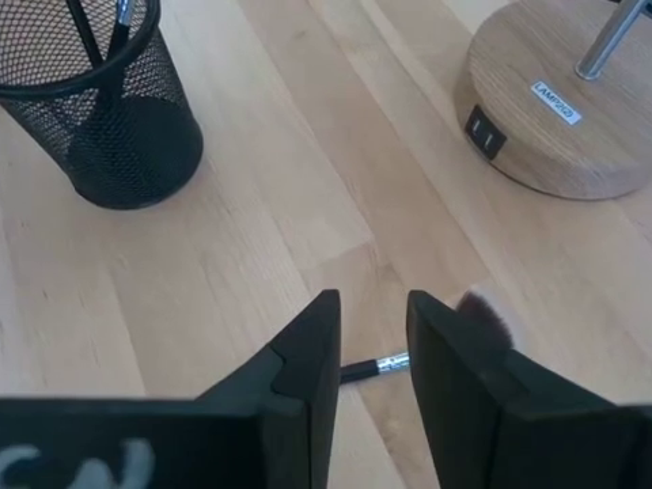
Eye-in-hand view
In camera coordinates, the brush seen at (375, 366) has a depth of 21.7cm.
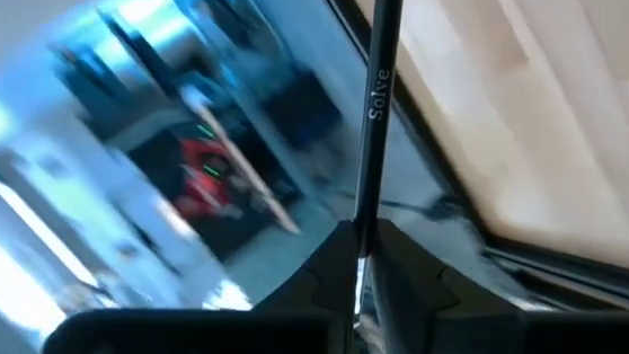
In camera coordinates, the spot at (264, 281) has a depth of 306.4cm.
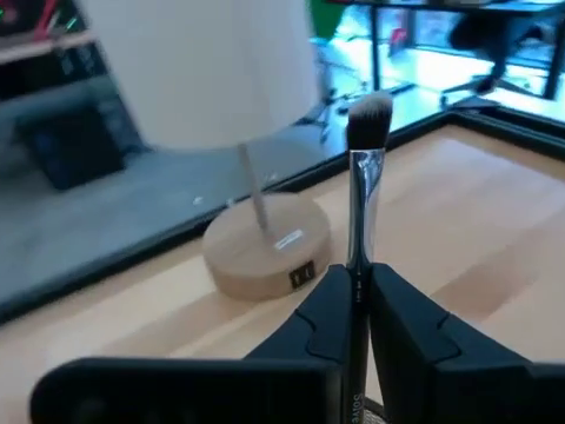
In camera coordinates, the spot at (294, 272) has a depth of 36.8cm.
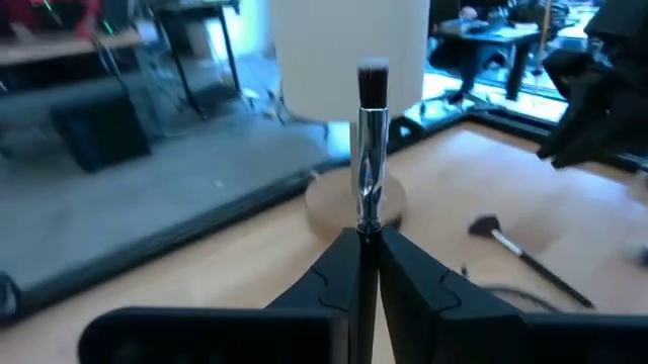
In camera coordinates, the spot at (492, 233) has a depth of 41.2cm.
